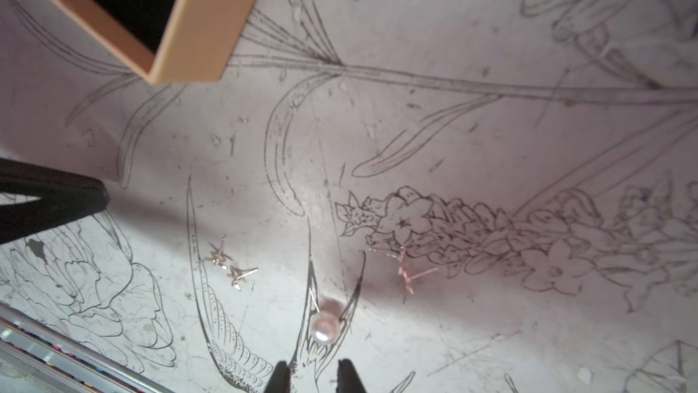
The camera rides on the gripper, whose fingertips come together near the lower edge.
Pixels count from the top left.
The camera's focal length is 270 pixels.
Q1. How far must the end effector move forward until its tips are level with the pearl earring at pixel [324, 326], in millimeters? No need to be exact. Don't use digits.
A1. Thirty-one millimetres

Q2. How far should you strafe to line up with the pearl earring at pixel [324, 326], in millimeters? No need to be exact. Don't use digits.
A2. Right by five millimetres

